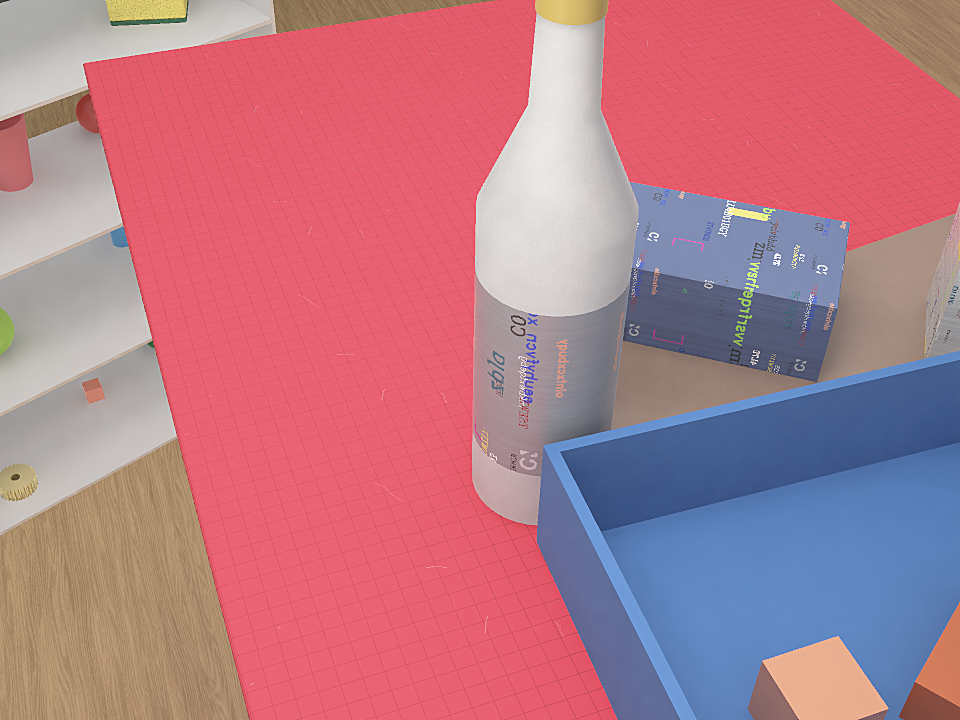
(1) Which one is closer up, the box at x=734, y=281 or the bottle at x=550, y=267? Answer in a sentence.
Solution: Between the box at x=734, y=281 and the bottle at x=550, y=267, the one that comes first in depth is the bottle.
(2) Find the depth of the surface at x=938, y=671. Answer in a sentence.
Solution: The surface at x=938, y=671 lies at roughly 549 millimeters from the camera.
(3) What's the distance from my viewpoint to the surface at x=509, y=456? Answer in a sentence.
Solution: Along the camera's viewing axis, the surface at x=509, y=456 is 622 millimeters out.
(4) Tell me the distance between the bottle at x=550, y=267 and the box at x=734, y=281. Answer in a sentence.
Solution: From the bottle at x=550, y=267 to the box at x=734, y=281 it is 221 millimeters.
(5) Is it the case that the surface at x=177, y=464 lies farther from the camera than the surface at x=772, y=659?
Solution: yes
